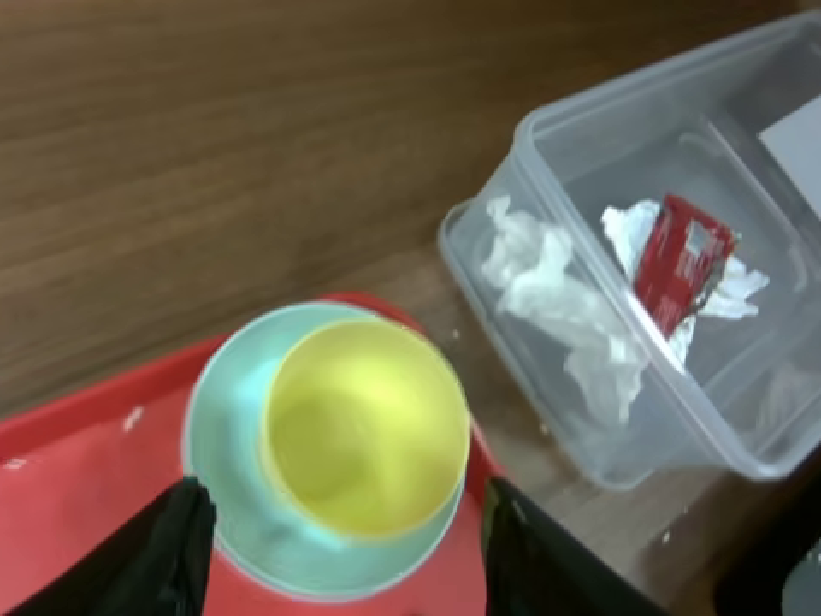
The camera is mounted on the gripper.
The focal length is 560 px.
Would you say the plate at x=224, y=471 is left or right of the gripper? Reply in plain English.
=> Horizontally, the plate at x=224, y=471 is offset from the gripper to the left.
fingertips to the plate at x=224, y=471, forward component along the approach axis only? Reply in plain English.
=> The gripper's remaining advance to be level with the plate at x=224, y=471 is 3.8 inches.
